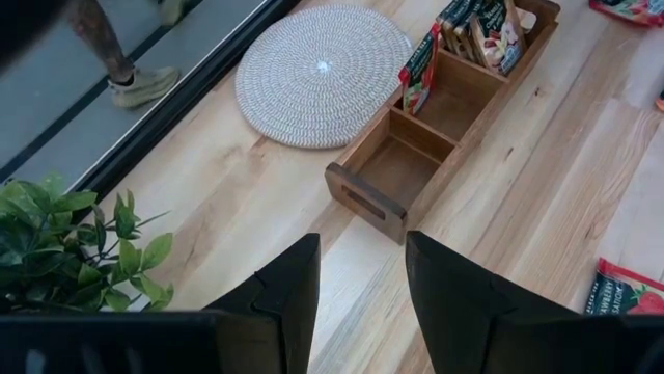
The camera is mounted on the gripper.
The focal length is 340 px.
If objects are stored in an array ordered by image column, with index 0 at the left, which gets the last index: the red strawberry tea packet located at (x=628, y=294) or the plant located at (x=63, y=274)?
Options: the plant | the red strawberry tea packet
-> the red strawberry tea packet
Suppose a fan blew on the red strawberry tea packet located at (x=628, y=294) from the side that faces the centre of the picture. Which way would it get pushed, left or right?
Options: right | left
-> right
